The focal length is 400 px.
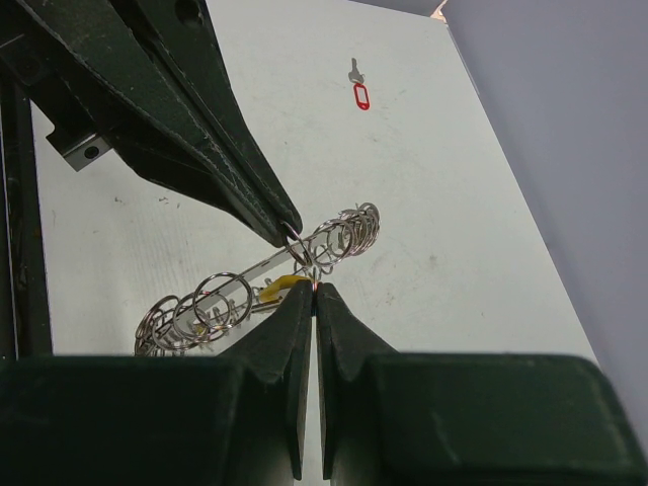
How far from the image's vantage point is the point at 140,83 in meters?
0.118

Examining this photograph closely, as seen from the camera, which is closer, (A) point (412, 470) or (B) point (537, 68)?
(A) point (412, 470)

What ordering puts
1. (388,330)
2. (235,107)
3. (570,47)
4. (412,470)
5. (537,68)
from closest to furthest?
(412,470) → (235,107) → (388,330) → (570,47) → (537,68)

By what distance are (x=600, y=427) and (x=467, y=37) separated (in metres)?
0.899

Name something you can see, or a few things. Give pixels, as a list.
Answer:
- yellow-orange key [287,286]

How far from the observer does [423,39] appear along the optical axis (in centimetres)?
74.7

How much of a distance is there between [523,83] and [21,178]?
0.743 meters

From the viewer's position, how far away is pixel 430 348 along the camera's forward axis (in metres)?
0.490

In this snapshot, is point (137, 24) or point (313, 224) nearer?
point (137, 24)

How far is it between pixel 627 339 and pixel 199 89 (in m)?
0.709

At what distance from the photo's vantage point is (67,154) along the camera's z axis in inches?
6.27

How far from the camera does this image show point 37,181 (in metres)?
0.372

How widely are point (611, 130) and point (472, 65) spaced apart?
29.9 cm

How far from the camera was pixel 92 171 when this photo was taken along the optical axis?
1.301 ft

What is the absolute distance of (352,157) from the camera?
55.5 centimetres

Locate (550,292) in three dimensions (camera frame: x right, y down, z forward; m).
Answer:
(0.363, 0.080, 0.629)

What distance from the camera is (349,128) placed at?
57.4 centimetres

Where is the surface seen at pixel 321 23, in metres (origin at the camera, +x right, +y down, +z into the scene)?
(-0.001, -0.350, 0.637)
